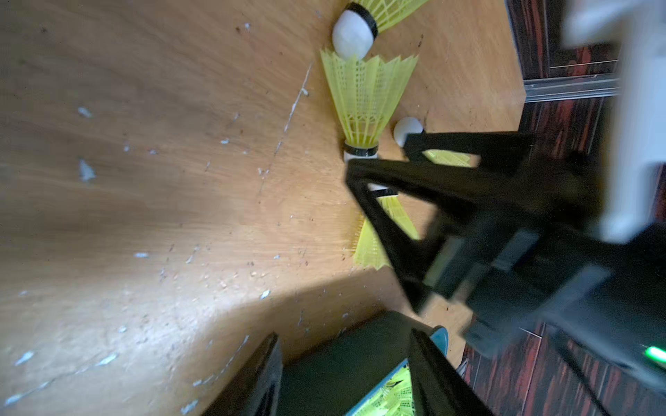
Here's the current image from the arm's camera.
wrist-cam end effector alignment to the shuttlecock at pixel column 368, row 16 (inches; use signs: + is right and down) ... (0.8, -4.9)
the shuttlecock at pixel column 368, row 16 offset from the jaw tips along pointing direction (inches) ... 4.8
